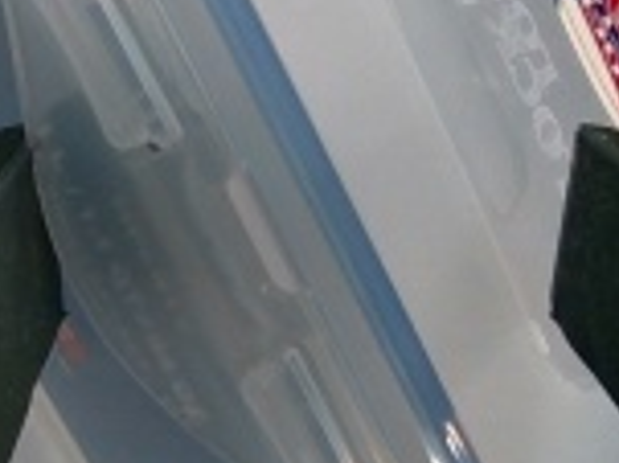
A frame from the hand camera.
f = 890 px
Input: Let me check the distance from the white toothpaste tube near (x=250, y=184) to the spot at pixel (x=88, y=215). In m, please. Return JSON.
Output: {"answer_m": null}
Input: What is the distance between the camera and the spot at pixel (x=235, y=190), in m? Return JSON.
Output: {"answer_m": 0.074}
Input: Range to the container near (x=366, y=30), in m? Return JSON.
Output: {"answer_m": 0.091}
Input: Please report the distance between the lens and the spot at pixel (x=411, y=202). In m, please. Return JSON.
Output: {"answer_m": 0.090}
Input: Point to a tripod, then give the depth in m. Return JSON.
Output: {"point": null, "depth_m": null}
